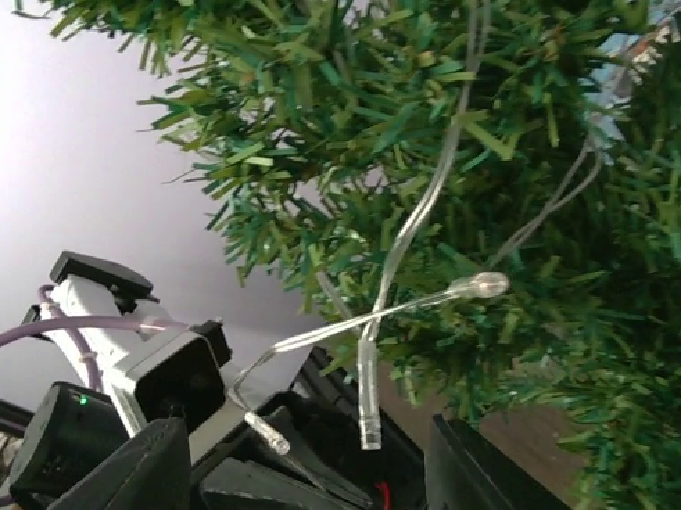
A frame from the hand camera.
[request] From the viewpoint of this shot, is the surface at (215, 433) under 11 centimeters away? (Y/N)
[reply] N
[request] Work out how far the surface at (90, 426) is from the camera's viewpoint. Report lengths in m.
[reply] 0.291
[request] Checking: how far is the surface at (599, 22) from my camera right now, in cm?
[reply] 12.0
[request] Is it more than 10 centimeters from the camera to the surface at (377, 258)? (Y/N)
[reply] Y
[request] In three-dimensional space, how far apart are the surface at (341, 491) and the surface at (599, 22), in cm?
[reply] 17.5
